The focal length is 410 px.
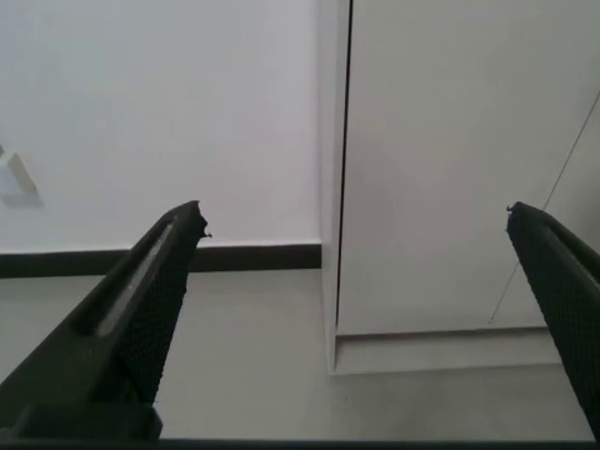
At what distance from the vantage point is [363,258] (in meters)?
0.559

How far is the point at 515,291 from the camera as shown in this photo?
0.624 meters

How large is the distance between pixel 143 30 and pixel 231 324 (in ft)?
1.857

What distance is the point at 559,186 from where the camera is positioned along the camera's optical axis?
1.603ft

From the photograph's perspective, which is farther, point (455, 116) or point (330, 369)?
point (330, 369)

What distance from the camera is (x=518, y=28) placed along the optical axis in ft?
1.218

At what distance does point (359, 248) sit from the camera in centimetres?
54.8

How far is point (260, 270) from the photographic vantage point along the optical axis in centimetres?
95.6

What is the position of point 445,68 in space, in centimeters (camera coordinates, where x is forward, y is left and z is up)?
(39.3, -14.3, 15.5)

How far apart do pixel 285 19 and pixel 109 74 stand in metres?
0.305

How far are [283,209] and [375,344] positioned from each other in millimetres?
336

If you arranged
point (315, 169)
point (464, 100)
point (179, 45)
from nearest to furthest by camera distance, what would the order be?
point (464, 100) → point (179, 45) → point (315, 169)

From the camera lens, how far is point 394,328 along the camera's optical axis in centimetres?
67.6

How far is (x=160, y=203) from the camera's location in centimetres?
83.9

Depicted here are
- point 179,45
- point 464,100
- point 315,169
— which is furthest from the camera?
point 315,169

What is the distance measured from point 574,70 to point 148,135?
0.660m

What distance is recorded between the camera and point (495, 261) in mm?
577

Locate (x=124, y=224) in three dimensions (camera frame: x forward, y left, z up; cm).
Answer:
(87.5, 37.0, 0.1)

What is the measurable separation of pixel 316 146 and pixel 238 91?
16.6 cm

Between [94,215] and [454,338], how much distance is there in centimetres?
78.3

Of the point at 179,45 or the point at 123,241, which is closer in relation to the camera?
the point at 179,45

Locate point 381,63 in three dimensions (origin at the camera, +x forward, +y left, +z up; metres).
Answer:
(0.388, -0.079, 0.156)

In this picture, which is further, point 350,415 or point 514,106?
point 350,415
